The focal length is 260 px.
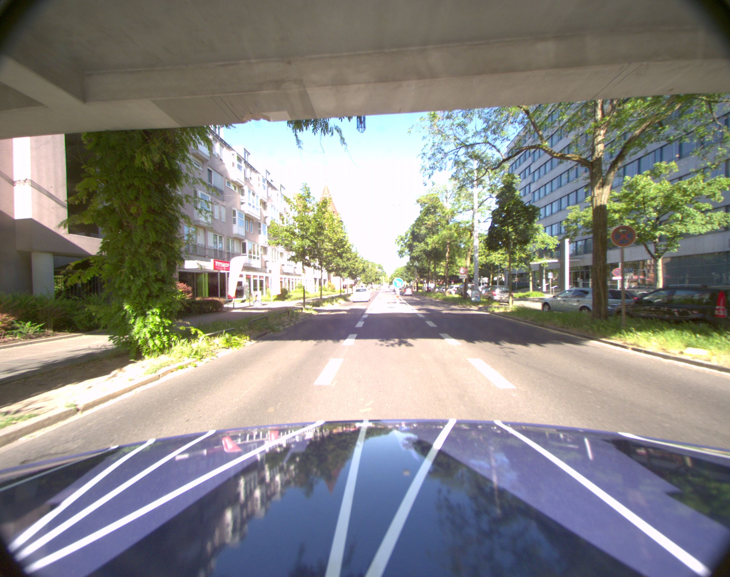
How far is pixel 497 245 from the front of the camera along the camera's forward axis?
14728 millimetres

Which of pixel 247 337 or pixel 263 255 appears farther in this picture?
pixel 263 255

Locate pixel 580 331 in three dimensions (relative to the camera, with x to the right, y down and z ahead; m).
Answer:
(6.71, 1.25, 8.02)

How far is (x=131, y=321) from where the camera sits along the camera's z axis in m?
5.15

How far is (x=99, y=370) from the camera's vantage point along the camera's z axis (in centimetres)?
522

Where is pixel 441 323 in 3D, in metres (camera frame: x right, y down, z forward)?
(3.32, 1.41, 11.29)

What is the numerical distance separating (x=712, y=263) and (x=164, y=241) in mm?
38320

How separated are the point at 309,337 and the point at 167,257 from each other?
4594mm

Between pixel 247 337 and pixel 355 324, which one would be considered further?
pixel 355 324

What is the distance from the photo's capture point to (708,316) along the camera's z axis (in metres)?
6.83

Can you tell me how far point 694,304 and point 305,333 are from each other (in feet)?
38.9

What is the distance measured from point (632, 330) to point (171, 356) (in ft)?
38.4

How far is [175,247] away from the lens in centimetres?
543

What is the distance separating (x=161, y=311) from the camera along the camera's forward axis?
18.3 feet

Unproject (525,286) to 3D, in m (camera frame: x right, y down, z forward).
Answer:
(32.21, -1.05, 51.89)

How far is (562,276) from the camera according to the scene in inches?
1416

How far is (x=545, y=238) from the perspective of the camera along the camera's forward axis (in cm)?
3053

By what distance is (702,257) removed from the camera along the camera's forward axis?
22.9 meters

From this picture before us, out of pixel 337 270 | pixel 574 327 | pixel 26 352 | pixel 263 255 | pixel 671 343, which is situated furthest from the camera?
pixel 263 255

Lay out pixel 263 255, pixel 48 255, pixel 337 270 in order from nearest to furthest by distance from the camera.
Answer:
pixel 48 255 → pixel 337 270 → pixel 263 255

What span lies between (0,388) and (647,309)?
15813 mm

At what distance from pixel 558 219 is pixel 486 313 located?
38519 mm
